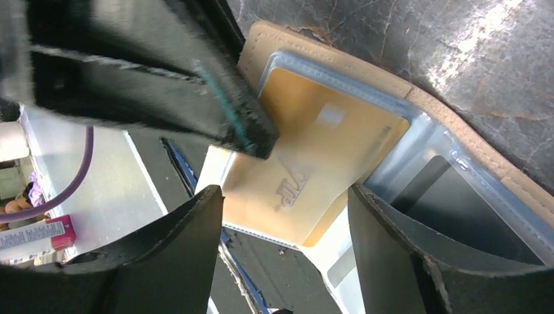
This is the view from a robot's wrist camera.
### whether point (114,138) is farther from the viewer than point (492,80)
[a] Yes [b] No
[a] Yes

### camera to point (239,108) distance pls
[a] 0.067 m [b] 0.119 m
[b] 0.119 m

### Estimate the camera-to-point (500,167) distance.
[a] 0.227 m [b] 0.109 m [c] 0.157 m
[b] 0.109 m

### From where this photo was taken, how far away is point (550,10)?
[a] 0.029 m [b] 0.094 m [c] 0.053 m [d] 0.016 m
[b] 0.094 m

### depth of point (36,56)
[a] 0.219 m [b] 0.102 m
[b] 0.102 m

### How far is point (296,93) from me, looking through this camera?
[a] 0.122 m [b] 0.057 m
[a] 0.122 m

